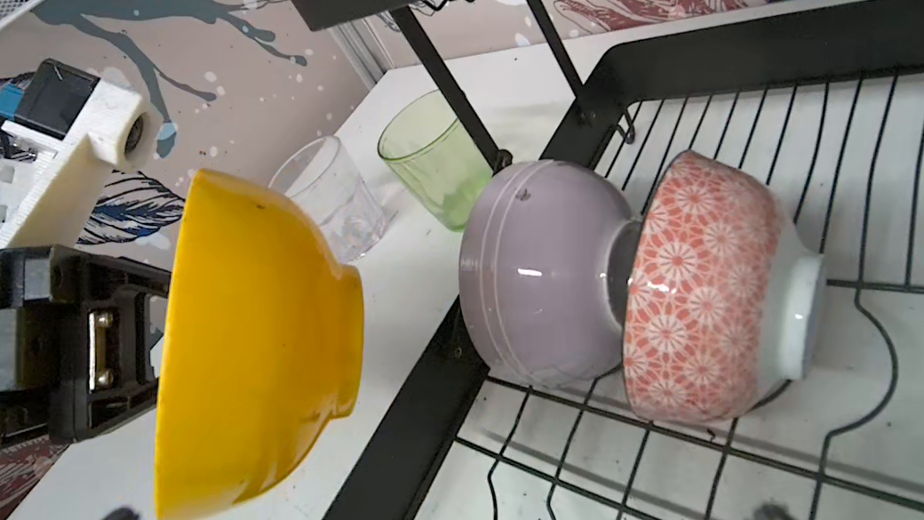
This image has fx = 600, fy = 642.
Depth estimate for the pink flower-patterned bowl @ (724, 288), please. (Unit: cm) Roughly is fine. 22 cm
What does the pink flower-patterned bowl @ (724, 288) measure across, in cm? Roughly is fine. 7 cm
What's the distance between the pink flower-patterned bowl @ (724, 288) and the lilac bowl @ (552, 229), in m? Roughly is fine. 0.08 m
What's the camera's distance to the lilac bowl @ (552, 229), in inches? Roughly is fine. 11 in
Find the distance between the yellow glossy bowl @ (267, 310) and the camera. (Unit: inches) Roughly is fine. 7 in
